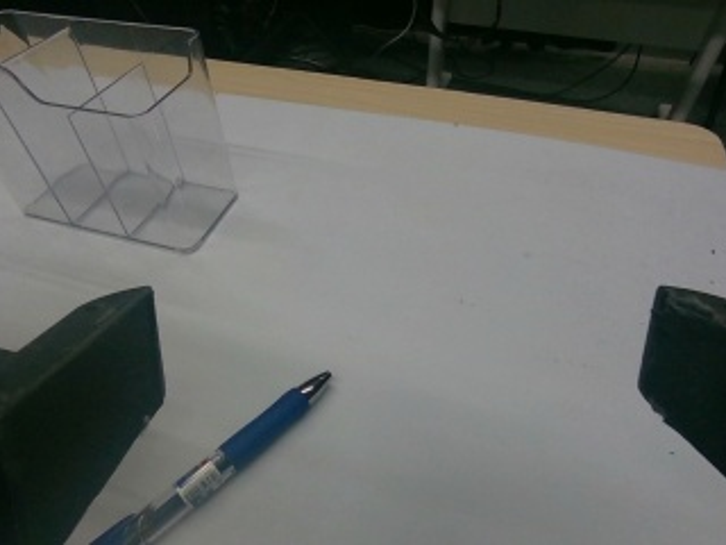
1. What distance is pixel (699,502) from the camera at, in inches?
7.2in
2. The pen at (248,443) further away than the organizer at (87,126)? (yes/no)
no
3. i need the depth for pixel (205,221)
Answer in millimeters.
282mm
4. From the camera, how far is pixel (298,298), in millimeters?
252mm
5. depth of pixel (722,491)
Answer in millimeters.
185mm
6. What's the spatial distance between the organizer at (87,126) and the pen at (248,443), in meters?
0.162m
